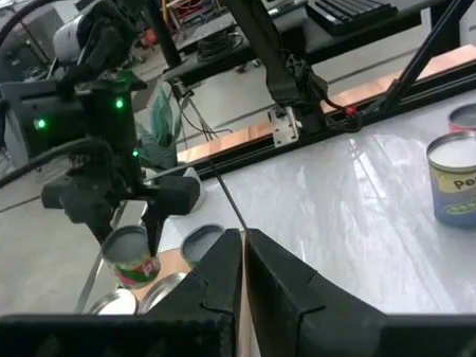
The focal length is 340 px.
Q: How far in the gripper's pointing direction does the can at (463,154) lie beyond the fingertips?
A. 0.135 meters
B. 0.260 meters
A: B. 0.260 meters
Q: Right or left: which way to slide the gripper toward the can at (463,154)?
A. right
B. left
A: A. right
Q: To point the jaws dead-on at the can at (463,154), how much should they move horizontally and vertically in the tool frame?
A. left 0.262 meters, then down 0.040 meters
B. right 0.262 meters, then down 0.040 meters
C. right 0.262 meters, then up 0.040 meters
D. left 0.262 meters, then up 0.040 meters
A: B. right 0.262 meters, then down 0.040 meters
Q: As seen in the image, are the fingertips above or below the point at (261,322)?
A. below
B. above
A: B. above
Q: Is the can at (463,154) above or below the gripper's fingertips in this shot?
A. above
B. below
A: A. above
